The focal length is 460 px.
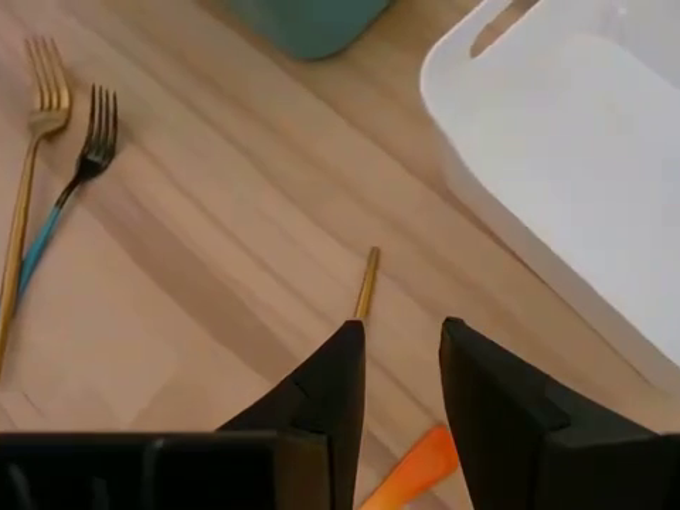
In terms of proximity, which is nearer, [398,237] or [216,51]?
[398,237]

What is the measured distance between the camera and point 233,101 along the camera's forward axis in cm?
28.4

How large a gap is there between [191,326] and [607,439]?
235mm

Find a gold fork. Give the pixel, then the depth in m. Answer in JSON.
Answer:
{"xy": [366, 285], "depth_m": 0.243}

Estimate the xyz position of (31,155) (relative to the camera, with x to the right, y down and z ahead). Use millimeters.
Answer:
(-197, -64, 304)

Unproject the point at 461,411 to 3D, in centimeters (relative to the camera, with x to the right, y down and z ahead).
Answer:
(2.4, 3.1, 9.1)

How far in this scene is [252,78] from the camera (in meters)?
0.285

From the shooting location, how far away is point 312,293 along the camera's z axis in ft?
0.818

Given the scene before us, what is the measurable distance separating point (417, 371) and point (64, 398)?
198 mm

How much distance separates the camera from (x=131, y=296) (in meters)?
0.269

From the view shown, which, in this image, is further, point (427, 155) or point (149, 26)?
point (149, 26)

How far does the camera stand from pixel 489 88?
0.759 feet

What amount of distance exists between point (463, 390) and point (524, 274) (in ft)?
0.520

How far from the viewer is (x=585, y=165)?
230 millimetres

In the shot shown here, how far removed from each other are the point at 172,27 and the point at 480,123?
0.211 m

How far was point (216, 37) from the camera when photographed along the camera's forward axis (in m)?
0.297

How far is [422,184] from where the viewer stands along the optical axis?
0.250 metres

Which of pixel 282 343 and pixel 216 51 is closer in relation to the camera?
pixel 282 343
